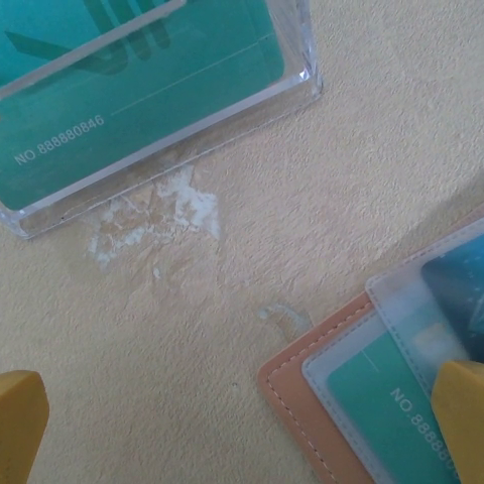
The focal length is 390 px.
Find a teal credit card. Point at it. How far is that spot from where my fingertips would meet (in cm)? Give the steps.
Where the fingertips would meet: at (236, 382), depth ≈ 9.4 cm
Teal credit card: at (361, 378), depth ≈ 9.8 cm
Forward = object depth − fingertip depth = 9.8 − 9.4 = 0.4 cm
Right of the fingertips ≈ 3.1 cm
Down from the fingertips ≈ 0.0 cm
Straight-line distance = √(forward² + right² + down²) = √(0.4² + 3.1² + 0.0²) = 3.1 cm
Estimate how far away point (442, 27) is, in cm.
11.6
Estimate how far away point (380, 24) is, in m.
0.120
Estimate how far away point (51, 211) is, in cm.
12.5
